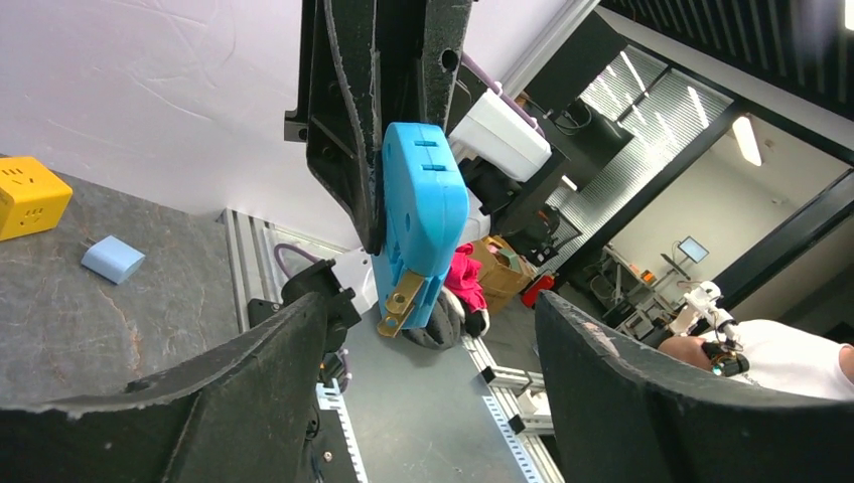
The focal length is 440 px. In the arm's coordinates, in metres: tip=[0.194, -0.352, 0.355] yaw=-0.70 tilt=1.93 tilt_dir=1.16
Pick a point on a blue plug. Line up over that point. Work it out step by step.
Blue plug: pixel (421, 216)
Spot straight below the gripper: (425, 300)
Offset right in the picture: about -0.022 m
Offset up in the picture: about -0.012 m, ignoring height (the point only appears above the landing spot because of the viewpoint)
Picture right, in the arm's axes = (cos(yaw), sin(yaw)) = (cos(-0.70), sin(-0.70)) = (0.765, -0.644)
Picture up, in the arm's axes = (-sin(yaw), cos(yaw)) = (0.644, 0.765)
Move = offset right * picture right + offset up * picture up = -0.022 * (0.765, -0.644) + (-0.012) * (0.644, 0.765) = (-0.025, 0.005) m
New position = tip + move = (0.194, -0.352) + (-0.025, 0.005) = (0.169, -0.347) m
Distance to move = sqrt((-0.025)^2 + 0.005^2) = 0.025 m
Lined up before moving (within 0.02 m)? 0.025 >= 0.02, so no
